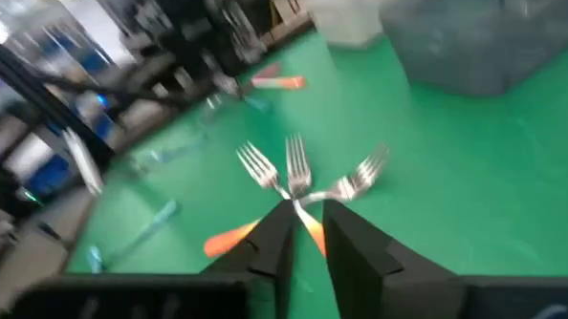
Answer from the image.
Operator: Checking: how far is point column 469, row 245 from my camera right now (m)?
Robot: I'd say 0.199 metres.
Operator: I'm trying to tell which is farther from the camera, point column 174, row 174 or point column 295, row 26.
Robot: That would be point column 295, row 26.
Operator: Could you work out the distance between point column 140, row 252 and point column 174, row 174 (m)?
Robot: Best guess: 0.152 metres.
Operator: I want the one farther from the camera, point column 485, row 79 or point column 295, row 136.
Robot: Farther: point column 295, row 136
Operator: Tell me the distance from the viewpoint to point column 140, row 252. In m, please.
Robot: Looks like 0.389 metres.
